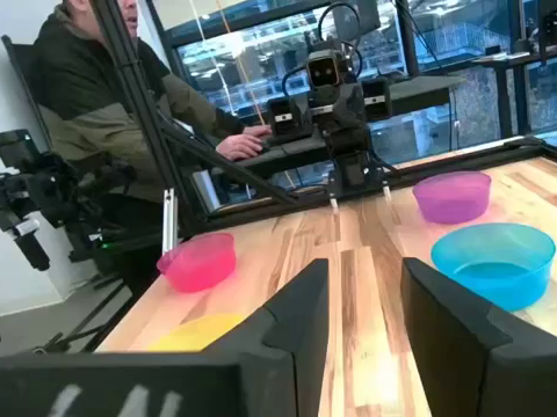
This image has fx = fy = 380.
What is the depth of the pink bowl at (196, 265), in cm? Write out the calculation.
Real size: about 10.5 cm
Opposite edges: (168, 279), (234, 247)
Apparent size = sqrt((234 - 168)^2 + (279 - 247)^2) = 73 px
Depth = focal length * real size / apparent size = 380 * 10.5 / 73 = 54.7 cm
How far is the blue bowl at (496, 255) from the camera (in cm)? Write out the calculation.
Real size: about 11.2 cm
Opposite edges: (455, 231), (547, 284)
Apparent size = sqrt((547 - 455)^2 + (284 - 231)^2) = 106 px
Depth = focal length * real size / apparent size = 380 * 11.2 / 106 = 40.2 cm
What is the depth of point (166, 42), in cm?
337.1
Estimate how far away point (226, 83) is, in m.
3.468
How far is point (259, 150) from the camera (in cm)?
118.0
